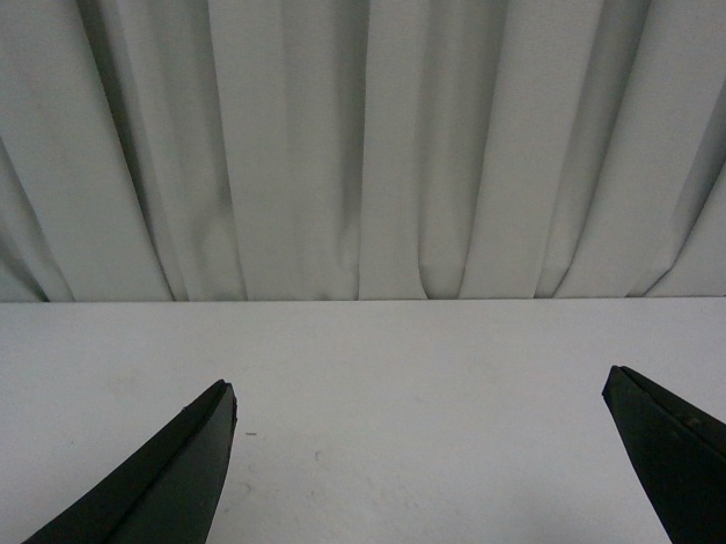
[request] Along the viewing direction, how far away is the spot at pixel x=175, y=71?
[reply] 42.4cm
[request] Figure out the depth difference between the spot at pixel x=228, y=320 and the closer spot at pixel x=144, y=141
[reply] 9.1cm
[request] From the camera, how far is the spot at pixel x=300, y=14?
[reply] 39.1cm
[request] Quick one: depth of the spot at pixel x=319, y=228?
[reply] 51.4cm
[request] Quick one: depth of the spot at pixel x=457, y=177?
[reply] 48.3cm
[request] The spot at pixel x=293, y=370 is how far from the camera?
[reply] 47.8cm
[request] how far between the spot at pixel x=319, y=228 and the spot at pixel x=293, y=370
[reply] 15.7cm
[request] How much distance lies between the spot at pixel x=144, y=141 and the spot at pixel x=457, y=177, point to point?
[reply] 32.1cm
